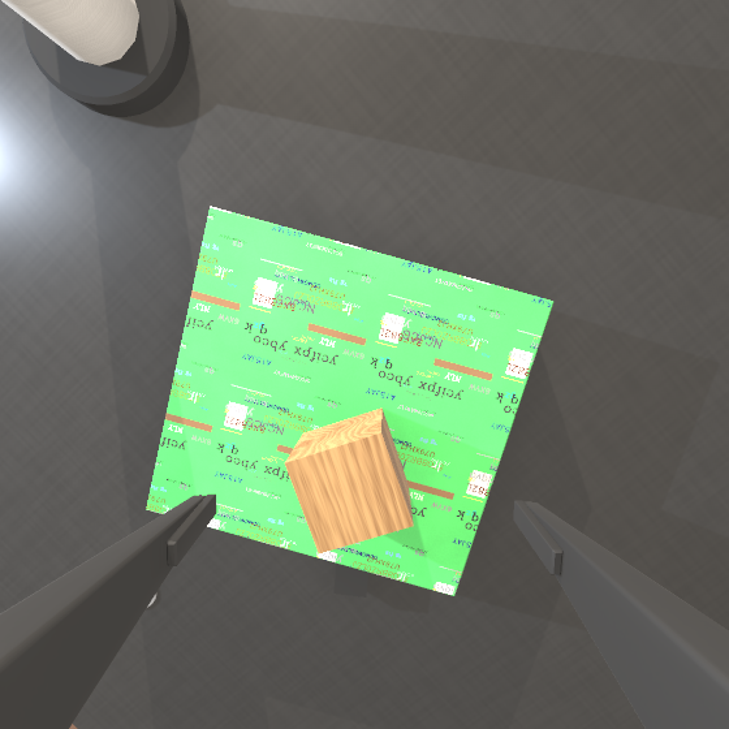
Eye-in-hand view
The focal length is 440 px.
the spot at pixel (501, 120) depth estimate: 10.4 inches
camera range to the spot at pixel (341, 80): 10.4 inches
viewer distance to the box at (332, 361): 9.4 inches
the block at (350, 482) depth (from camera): 7.8 inches
